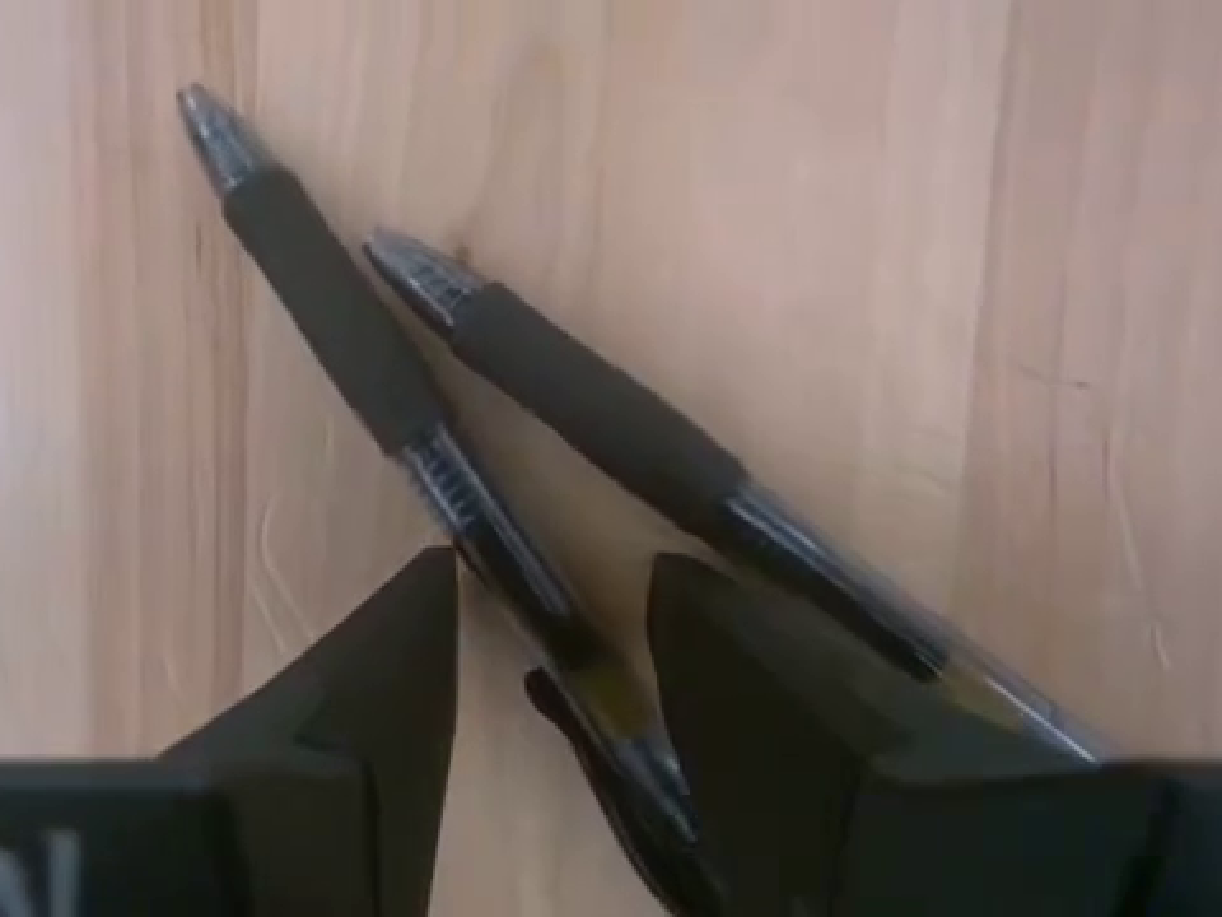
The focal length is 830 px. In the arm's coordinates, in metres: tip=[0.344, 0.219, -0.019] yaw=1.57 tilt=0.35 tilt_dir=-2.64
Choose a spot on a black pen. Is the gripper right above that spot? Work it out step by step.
Black pen: at (614, 421)
Where the gripper would land: (570, 598)
Error right in the image ≈ 0.006 m
Error up in the image ≈ 0.023 m
Image right, in the arm's axes = (cos(yaw), sin(yaw)) = (cos(1.57), sin(1.57)) = (0.001, 1.000)
Image up, in the arm's axes = (-sin(yaw), cos(yaw)) = (-1.000, 0.001)
Move = error right × image right + error up × image up = 0.006 × (0.001, 1.000) + 0.023 × (-1.000, 0.001) = (-0.023, 0.006) m
Target = tip + move = (0.344, 0.219) + (-0.023, 0.006) = (0.321, 0.225) m
Length of the move = √((-0.023)² + 0.006²) = 0.024 m
Lined up (within 0.02 m)? 0.024 ≥ 0.02, so no
